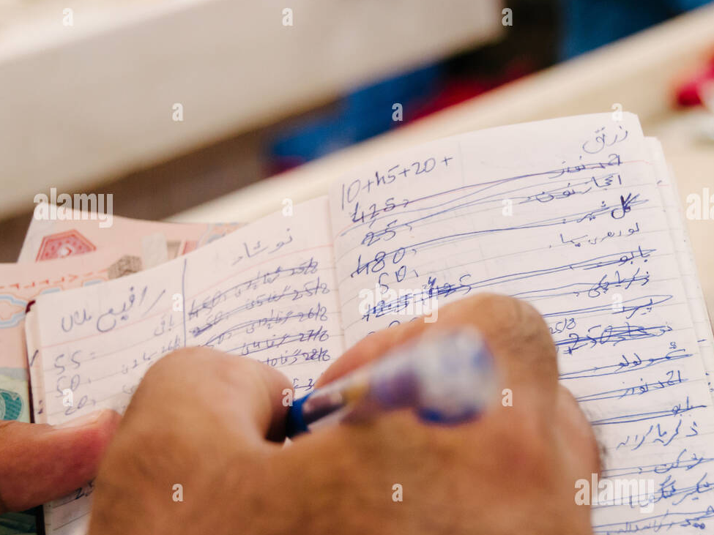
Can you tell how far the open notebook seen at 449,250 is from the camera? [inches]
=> Along the camera's viewing axis, the open notebook seen at 449,250 is 11.0 inches out.
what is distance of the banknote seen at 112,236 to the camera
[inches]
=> In camera coordinates, the banknote seen at 112,236 has a depth of 12.3 inches.
